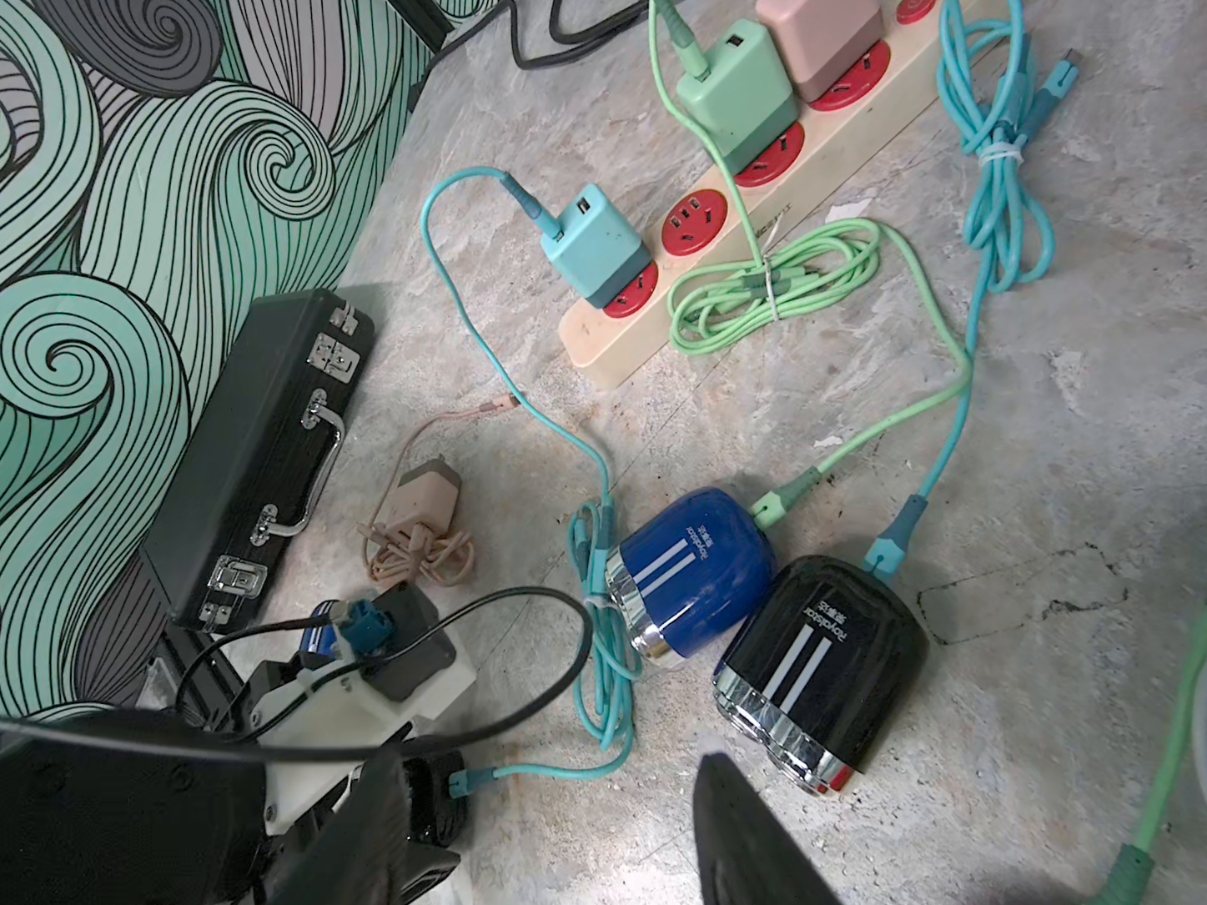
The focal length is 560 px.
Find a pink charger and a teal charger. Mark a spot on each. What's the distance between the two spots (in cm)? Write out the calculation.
Pink charger: pixel (819, 9), depth ≈ 24.1 cm
Teal charger: pixel (596, 249), depth ≈ 29.0 cm
Gap in the image plane ≈ 12.1 cm
Depth gap = 29.0 - 24.1 = 4.9 cm
Total distance = √(gap in the image plane² + depth gap²) = √(12.1² + 4.9²) = 13.1 cm
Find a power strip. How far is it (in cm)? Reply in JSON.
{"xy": [886, 89], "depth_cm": 25.8}
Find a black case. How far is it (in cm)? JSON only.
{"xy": [269, 434], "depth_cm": 48.9}
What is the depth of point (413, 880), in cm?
26.5
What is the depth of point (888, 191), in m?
0.267
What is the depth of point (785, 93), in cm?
26.3
